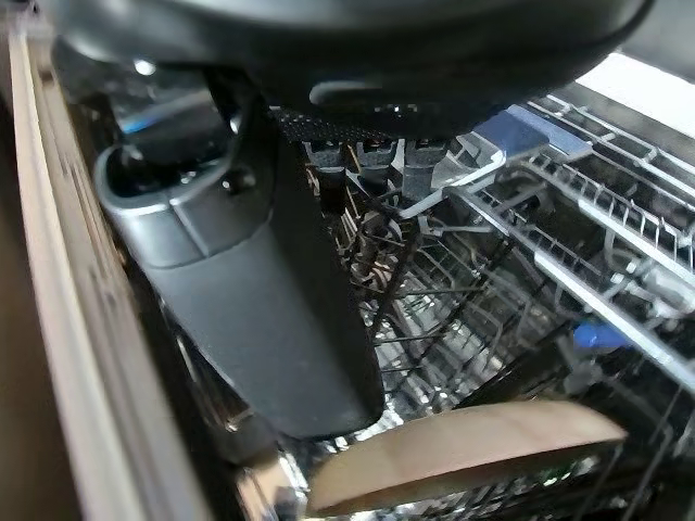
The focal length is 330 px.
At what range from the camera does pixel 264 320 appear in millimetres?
70

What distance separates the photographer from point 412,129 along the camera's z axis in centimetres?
6.8

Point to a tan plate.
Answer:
(467, 457)

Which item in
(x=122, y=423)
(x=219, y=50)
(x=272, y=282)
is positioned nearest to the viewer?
(x=219, y=50)

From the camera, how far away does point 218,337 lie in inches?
2.80

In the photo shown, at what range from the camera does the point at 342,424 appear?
10.3 centimetres

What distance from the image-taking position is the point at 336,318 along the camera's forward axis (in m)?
0.082

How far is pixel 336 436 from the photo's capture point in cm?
10.8

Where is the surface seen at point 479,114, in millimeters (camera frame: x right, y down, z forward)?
(25, -30, 63)

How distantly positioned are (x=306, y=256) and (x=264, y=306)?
1.4cm

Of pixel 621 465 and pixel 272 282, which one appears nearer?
pixel 272 282

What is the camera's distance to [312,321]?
0.076 metres

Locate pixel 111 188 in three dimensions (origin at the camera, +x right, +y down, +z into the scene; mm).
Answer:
(-39, -14, 54)

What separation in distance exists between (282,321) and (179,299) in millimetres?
21

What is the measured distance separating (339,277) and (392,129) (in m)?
0.036

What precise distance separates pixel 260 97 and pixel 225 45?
0.011 metres

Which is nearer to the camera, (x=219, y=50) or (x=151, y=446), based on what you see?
(x=219, y=50)

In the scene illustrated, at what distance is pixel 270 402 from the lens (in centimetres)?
8.8
